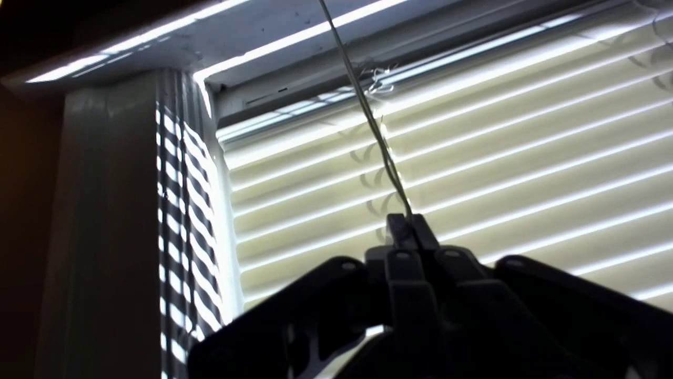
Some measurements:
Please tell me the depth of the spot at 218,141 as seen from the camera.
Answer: About 33.9 cm from the camera.
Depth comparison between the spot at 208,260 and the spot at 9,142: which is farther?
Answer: Farther: the spot at 9,142
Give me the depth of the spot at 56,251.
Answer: The camera is 26.9 cm from the spot at 56,251.
